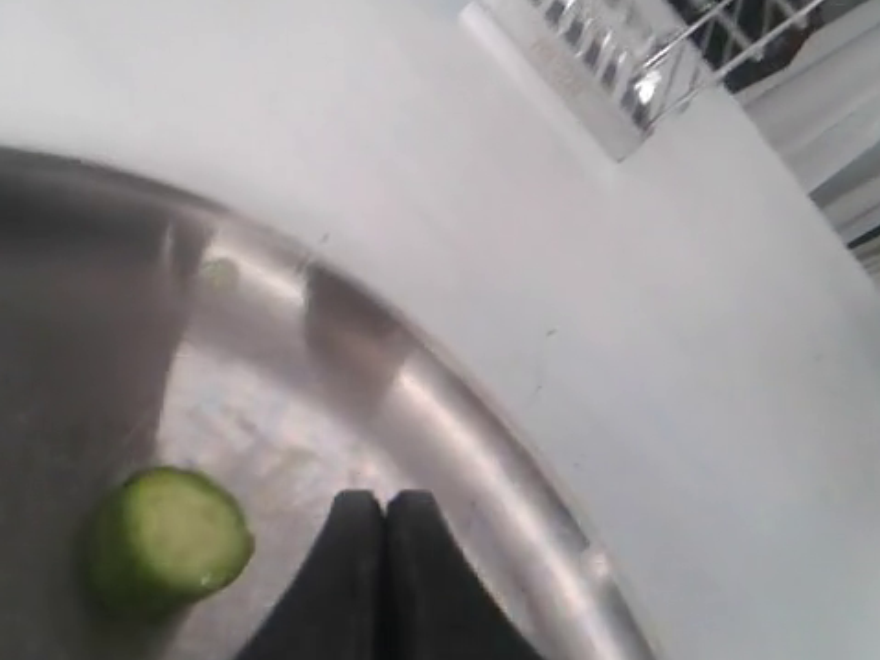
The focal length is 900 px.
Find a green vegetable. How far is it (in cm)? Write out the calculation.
Location: (168, 541)
Opposite edges: (87, 577), (236, 502)
Size in pixels = √((236 − 87)² + (577 − 502)²) = 167 px
Physical size ≈ 2.8 cm
Depth = focal length × physical size ÷ size in pixels = 900 × 2.8 ÷ 167 = 15.1 cm
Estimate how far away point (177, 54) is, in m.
0.241
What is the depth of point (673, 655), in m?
0.247
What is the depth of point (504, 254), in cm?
30.2
